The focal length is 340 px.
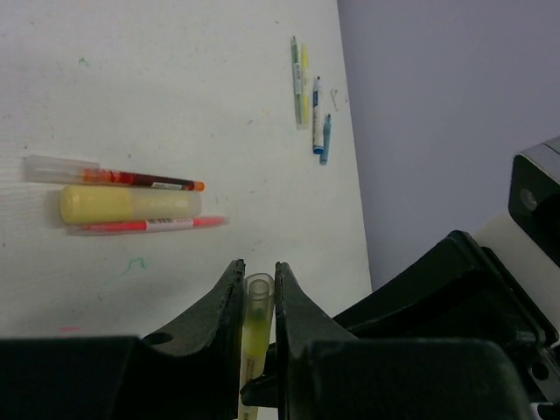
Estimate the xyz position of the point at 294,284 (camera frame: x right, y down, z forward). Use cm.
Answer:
(0.3, 2.5, 11.6)

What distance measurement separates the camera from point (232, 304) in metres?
0.098

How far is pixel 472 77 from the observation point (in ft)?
2.140

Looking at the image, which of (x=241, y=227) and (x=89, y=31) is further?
(x=241, y=227)

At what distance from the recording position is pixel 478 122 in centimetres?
65.6

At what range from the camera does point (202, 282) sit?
314mm

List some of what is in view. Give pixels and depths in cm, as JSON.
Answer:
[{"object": "thick yellow marker", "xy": [131, 203], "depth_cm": 23.9}, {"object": "dark red pen", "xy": [131, 178], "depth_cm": 25.1}, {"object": "purple side wall", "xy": [437, 105], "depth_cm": 68.8}, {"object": "pink-red pen", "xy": [149, 225], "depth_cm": 25.9}]

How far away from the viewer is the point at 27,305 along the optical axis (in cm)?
19.4

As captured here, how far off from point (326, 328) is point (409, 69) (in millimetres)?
750

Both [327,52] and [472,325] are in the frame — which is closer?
[472,325]

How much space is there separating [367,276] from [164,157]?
0.557 metres

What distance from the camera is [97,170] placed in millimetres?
229

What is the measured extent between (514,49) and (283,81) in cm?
45.5

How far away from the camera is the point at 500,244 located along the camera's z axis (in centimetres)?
15.7

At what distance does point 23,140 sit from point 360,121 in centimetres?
67.5

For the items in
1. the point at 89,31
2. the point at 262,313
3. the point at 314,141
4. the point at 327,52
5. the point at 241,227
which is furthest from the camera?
the point at 327,52

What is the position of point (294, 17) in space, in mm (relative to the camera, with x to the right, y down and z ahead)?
(14, -305, 530)

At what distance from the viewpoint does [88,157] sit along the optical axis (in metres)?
0.232
